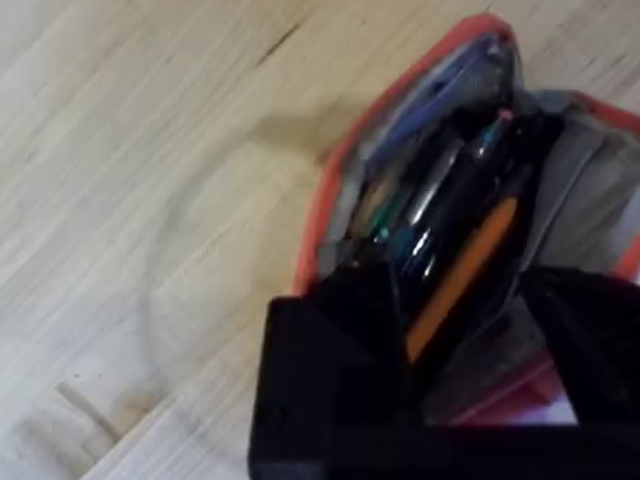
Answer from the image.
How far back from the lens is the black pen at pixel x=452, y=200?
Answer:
218 mm.
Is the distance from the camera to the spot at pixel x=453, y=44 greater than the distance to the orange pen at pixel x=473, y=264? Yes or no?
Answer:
No.
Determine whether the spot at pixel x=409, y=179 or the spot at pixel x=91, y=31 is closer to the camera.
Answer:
The spot at pixel x=409, y=179.
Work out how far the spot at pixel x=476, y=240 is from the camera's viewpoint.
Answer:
220 mm.
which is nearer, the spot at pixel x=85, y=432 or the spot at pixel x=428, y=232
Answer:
The spot at pixel x=428, y=232.
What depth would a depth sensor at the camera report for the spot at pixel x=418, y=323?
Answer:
225 mm.
